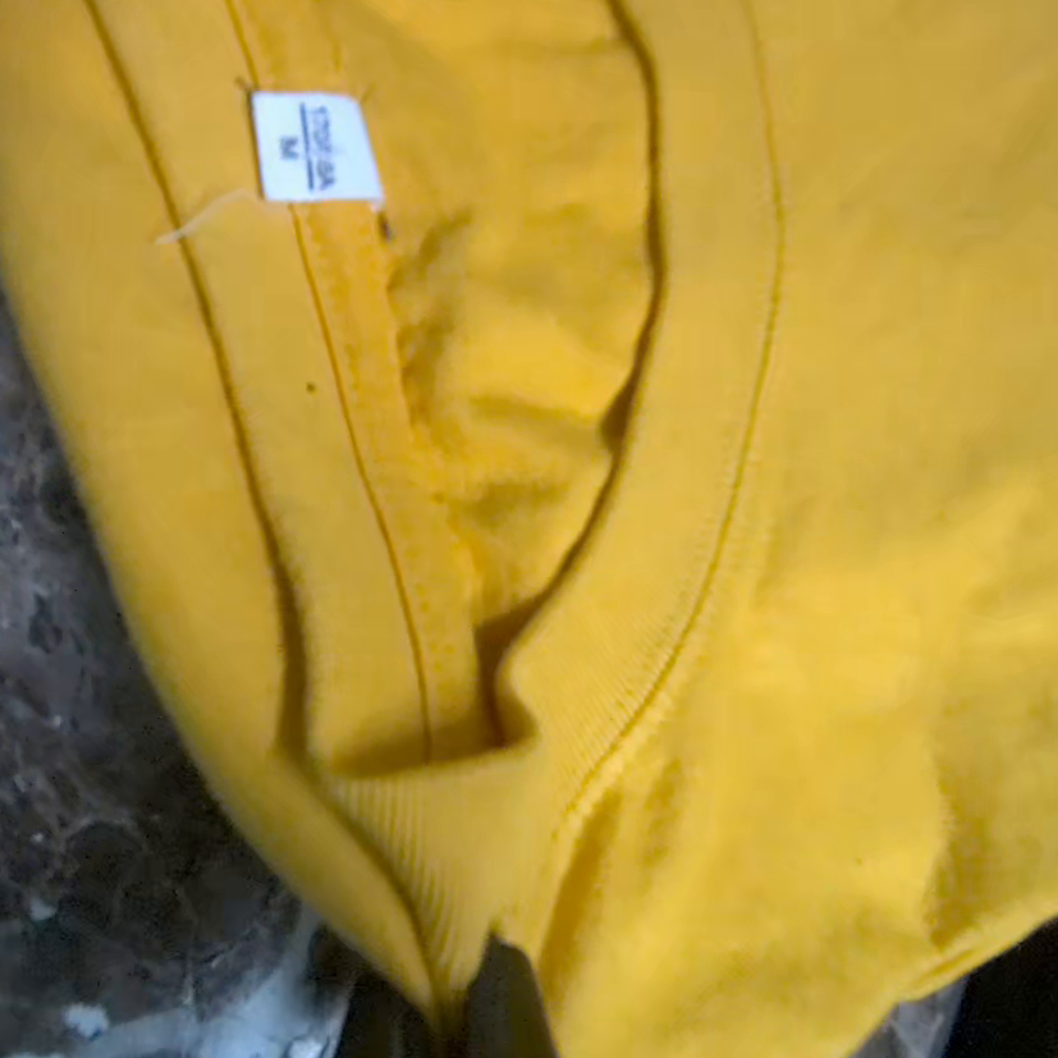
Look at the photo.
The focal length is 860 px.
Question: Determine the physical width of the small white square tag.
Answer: 1.5 centimeters

